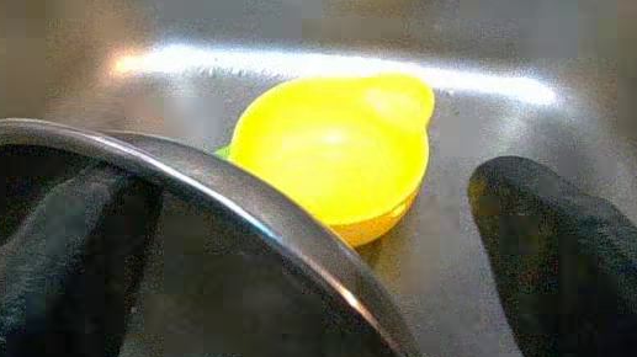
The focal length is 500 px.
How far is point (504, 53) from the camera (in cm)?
31.8
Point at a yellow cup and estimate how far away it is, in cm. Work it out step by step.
Location: (332, 150)
Edge pixels: (275, 86), (419, 186)
Span in pixels = sqrt((419 - 275)^2 + (186 - 86)^2) = 175 px
Real span: about 9.9 cm
Depth = focal length * real span / span in pixels = 500 * 9.9 / 175 = 28.3 cm
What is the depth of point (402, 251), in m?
0.278
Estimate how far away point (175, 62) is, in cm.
36.7
